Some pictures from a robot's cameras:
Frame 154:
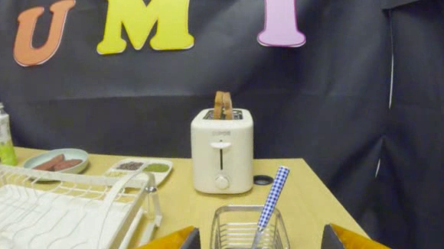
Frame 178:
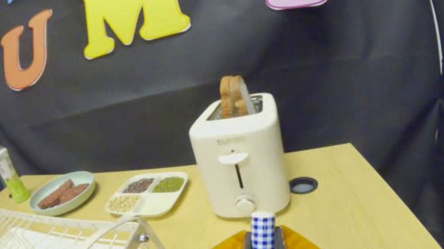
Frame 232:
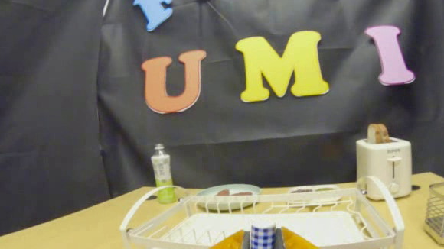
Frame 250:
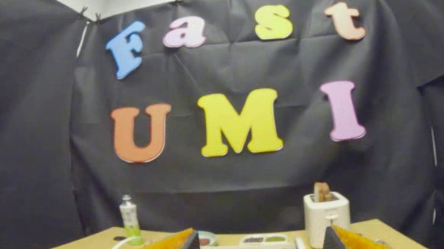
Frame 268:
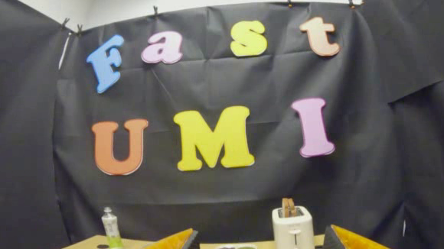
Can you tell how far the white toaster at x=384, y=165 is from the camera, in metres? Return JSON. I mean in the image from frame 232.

{"estimate_m": 0.508}

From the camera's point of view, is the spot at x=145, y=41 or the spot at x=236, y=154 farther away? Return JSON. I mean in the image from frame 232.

{"estimate": "spot at x=145, y=41"}

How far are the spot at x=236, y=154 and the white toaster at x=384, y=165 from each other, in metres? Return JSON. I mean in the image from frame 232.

{"estimate_m": 0.577}

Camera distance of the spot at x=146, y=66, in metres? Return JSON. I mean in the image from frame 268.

{"estimate_m": 1.239}

